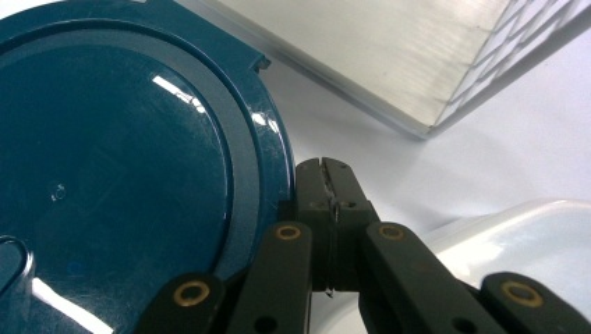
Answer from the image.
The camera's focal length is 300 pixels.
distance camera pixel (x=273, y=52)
About 184 millimetres.
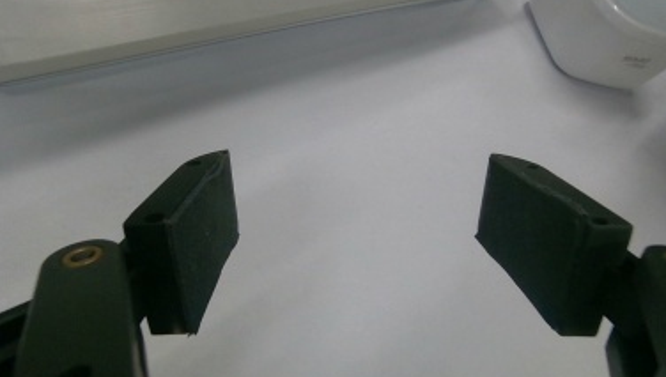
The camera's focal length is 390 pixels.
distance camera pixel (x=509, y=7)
About 376 millimetres.
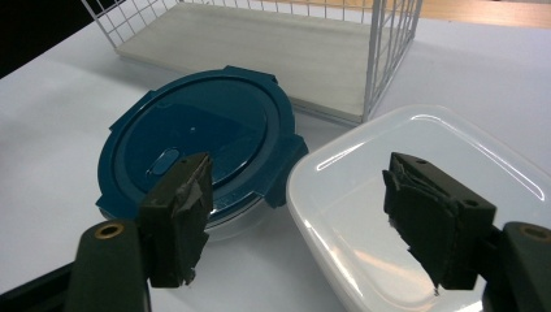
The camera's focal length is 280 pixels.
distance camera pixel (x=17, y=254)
About 253 millimetres.
